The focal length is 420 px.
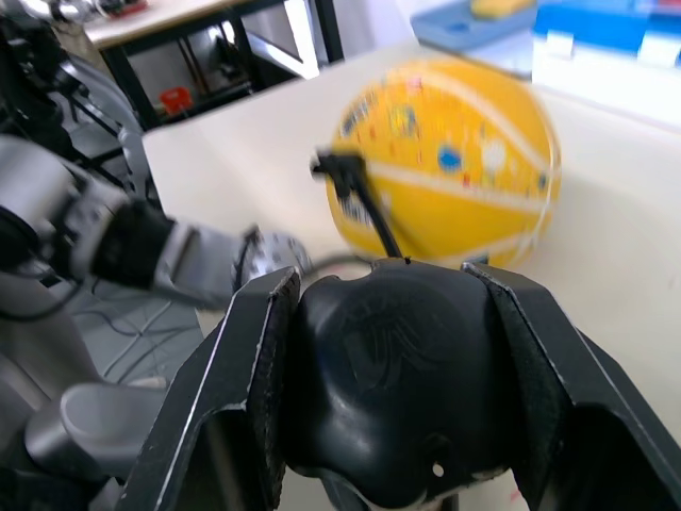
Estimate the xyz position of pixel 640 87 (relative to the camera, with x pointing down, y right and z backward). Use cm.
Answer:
(-17.9, 32.9, -45.3)

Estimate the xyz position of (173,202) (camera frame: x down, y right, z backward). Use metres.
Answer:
(-0.063, -0.222, -0.549)

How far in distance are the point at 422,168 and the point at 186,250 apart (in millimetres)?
170

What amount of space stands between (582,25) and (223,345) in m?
0.583

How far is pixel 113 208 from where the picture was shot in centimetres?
27.9

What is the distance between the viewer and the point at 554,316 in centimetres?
6.8

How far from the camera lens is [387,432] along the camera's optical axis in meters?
0.063

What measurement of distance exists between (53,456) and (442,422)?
44.3 centimetres

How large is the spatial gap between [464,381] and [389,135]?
212mm

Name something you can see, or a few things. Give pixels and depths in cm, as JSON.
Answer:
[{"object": "rounded black handle", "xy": [388, 373], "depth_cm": 6.8}]

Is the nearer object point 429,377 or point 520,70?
point 429,377

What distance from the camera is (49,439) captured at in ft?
1.237

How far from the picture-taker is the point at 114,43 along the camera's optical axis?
1174 mm

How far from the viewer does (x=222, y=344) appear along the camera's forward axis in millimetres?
66

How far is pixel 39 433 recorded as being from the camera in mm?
381

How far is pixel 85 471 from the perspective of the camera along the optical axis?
0.376 m

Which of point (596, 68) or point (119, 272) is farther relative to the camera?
point (596, 68)

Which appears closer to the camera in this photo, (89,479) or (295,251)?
(295,251)
